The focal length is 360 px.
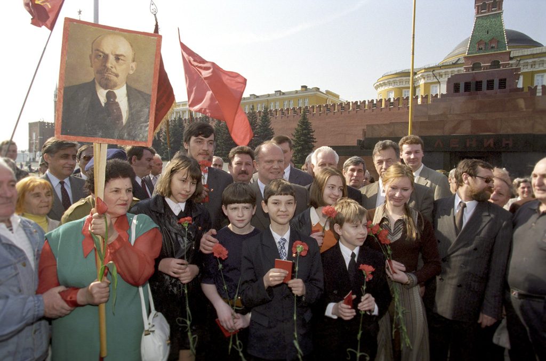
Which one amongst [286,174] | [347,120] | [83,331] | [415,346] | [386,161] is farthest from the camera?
[347,120]

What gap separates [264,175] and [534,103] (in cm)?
1498

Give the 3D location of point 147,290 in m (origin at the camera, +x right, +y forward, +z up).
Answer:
(-0.78, 2.25, -0.68)

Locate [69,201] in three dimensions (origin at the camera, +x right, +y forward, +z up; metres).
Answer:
(-2.12, 3.77, -0.22)

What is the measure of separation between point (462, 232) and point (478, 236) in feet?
0.36

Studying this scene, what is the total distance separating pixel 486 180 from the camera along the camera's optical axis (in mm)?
2824

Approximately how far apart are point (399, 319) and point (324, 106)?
1274 inches

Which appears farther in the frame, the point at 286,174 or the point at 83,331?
the point at 286,174

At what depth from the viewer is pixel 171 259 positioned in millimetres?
2447

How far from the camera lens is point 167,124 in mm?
4164

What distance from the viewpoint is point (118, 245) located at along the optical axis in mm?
2010

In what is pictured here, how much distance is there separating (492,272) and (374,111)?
29.4 meters

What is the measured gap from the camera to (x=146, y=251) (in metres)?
2.14

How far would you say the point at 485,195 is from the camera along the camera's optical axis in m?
2.82

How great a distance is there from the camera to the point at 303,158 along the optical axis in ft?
106

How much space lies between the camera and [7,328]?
1.71 m

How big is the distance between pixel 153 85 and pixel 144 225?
34.6 inches

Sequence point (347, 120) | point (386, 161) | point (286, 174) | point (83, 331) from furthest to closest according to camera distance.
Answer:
point (347, 120), point (286, 174), point (386, 161), point (83, 331)

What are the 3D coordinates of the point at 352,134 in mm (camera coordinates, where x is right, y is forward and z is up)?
(7036, 31969, 4071)

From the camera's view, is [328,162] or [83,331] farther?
[328,162]

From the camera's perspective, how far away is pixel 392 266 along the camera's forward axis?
2645mm

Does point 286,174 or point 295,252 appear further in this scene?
point 286,174

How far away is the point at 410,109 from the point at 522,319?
1313 centimetres
